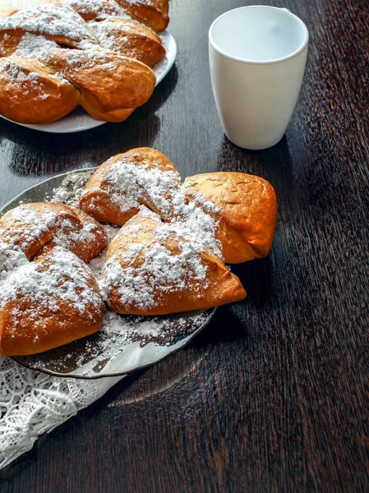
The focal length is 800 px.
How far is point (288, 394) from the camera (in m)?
0.57
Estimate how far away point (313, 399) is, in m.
0.57
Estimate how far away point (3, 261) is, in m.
0.58
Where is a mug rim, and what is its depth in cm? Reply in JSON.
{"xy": [260, 62], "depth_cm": 64.3}
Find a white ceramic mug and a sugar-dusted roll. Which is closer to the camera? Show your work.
White ceramic mug: at (256, 71), depth ≈ 64.9 cm
Sugar-dusted roll: at (165, 269), depth ≈ 57.3 cm
Depths: 57.3 < 64.9
Answer: sugar-dusted roll
